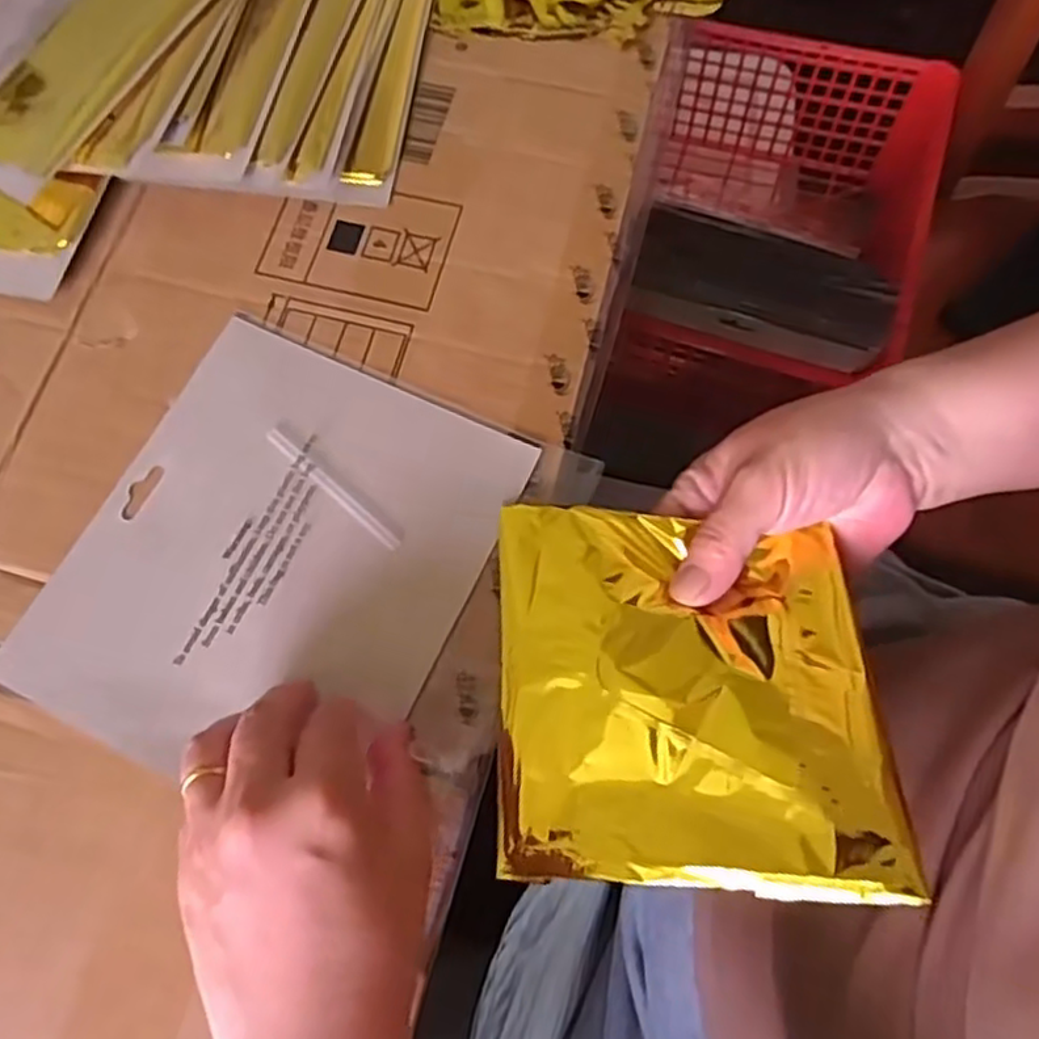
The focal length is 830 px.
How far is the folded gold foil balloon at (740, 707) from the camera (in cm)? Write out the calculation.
Endpoints: (497, 873), (924, 873)
True size ≈ 16.0 cm
Size in pixels = 924 − 497 = 427 px
Distance from the camera = focal length × true size ÷ size in pixels = 830 × 16.0 ÷ 427 = 31.1 cm
